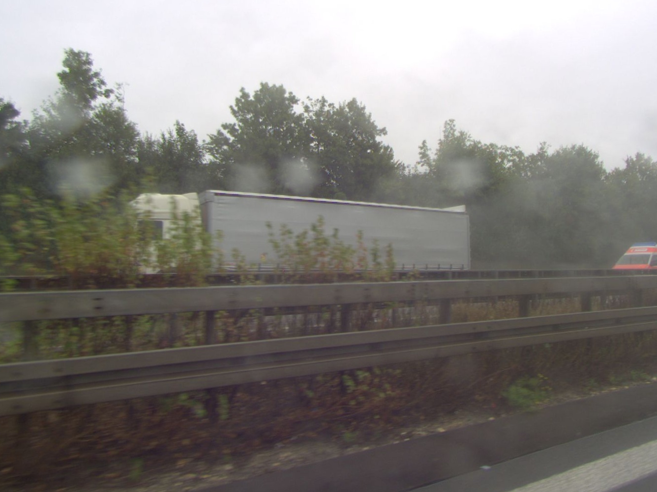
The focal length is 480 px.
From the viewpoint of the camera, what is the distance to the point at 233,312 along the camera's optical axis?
3.96m

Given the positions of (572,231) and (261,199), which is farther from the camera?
(572,231)

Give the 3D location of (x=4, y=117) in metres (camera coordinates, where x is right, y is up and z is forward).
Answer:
(-17.85, 6.80, 26.30)

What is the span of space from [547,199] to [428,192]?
13072 millimetres

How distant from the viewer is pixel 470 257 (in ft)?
82.2

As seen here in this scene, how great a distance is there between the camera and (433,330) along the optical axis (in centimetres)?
482

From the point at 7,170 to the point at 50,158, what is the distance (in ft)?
6.91

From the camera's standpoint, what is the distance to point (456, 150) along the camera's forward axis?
1645 inches

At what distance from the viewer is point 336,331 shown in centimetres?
430

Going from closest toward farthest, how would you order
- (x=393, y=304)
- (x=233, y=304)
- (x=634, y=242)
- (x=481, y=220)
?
(x=233, y=304)
(x=393, y=304)
(x=481, y=220)
(x=634, y=242)

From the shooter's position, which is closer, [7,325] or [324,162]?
[7,325]

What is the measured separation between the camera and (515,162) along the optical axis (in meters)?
52.8

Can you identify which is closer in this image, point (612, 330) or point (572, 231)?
point (612, 330)

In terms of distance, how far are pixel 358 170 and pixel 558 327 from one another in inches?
1244

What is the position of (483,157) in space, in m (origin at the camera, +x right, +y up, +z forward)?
(13.97, 7.65, 43.97)

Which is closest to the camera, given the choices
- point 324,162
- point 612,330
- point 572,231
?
point 612,330

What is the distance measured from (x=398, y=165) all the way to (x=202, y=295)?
41500mm

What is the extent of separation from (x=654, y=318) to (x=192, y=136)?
89.2ft

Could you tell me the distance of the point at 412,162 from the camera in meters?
40.4

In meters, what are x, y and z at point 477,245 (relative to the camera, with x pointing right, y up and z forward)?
(7.66, 0.04, 25.10)

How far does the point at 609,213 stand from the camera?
163 feet

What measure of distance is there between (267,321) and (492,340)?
250cm

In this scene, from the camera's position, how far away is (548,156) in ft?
162
